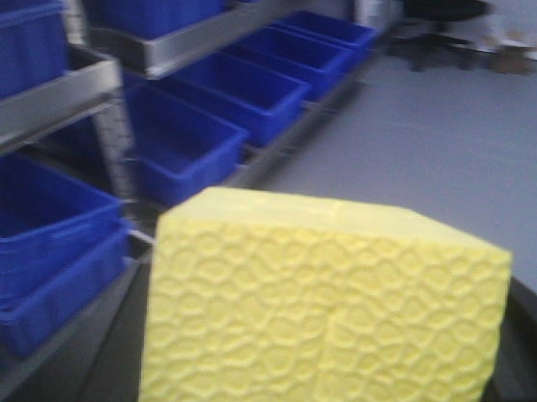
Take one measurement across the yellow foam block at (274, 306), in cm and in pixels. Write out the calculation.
Actual size ≈ 6.2 cm
Edges: (148, 295), (499, 328)
Apparent size = √((499 - 148)² + (328 - 295)²) = 353 px
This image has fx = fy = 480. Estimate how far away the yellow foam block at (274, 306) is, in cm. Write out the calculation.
Depth = focal length · actual size / apparent size = 480 · 6.2 / 353 = 8.4 cm
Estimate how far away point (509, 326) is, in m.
0.094
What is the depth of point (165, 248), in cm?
8.2
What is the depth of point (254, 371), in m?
0.082
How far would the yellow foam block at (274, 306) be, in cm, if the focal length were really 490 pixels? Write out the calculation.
Depth = focal length · actual size / apparent size = 490 · 6.2 / 353 = 8.6 cm
